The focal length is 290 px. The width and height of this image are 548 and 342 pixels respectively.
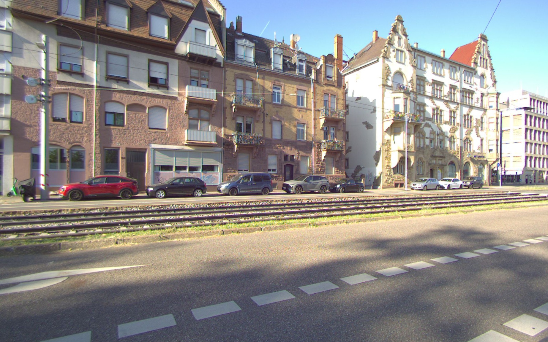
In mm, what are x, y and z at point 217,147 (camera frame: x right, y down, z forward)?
(-5158, -2020, 26708)

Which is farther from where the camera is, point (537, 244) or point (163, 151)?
point (163, 151)

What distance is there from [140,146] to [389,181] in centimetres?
2912

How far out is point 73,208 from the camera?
39.0ft

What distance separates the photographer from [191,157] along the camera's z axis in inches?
1008

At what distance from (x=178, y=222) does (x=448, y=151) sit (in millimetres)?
45811

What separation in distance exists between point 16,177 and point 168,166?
11.9 metres

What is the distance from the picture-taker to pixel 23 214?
34.1 ft

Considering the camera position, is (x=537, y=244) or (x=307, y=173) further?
(x=307, y=173)

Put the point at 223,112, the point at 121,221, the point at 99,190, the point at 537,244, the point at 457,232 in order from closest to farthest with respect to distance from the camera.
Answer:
the point at 537,244 → the point at 457,232 → the point at 121,221 → the point at 99,190 → the point at 223,112

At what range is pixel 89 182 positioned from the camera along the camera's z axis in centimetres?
1819

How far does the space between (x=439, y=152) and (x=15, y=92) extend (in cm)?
4775

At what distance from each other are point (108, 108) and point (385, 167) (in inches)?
1210

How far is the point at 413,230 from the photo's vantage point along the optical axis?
24.3 ft

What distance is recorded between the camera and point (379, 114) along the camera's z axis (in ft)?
120

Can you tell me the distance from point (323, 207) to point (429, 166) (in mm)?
36497

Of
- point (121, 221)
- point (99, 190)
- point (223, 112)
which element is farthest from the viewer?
point (223, 112)

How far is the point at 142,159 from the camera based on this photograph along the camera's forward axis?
2386 cm

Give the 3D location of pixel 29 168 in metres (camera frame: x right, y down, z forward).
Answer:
(-16.83, -0.20, 20.50)

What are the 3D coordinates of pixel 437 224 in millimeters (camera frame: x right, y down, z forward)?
(4736, 1484, 8344)

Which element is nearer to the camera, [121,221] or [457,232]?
[457,232]

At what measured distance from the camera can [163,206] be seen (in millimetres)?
13382

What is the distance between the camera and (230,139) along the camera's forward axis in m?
27.1
